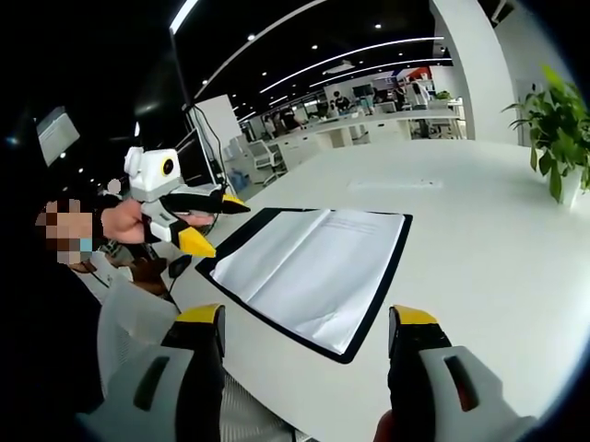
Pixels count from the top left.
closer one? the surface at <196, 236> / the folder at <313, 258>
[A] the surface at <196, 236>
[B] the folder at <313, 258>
A
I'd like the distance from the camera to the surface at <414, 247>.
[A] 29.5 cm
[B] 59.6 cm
A
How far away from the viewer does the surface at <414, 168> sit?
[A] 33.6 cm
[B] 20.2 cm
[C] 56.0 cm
C
